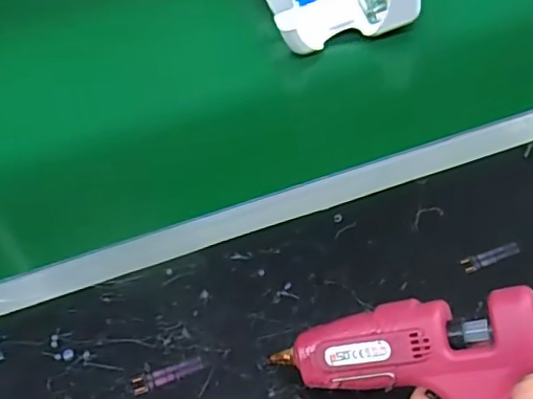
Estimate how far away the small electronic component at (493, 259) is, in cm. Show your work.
Edges: (463, 267), (520, 248)
Physical size ≈ 4.7 cm
Size in pixels = √((520 - 463)² + (267 - 248)²) = 60 px
Focal length ≈ 580 px
Depth = focal length · physical size / size in pixels = 580 · 4.7 / 60 = 45.4 cm
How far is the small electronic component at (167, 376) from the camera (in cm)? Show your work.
Edges: (132, 388), (203, 361)
Physical size ≈ 5.2 cm
Size in pixels = √((203 - 132)² + (388 - 361)²) = 76 px
Depth = focal length · physical size / size in pixels = 580 · 5.2 / 76 = 39.7 cm
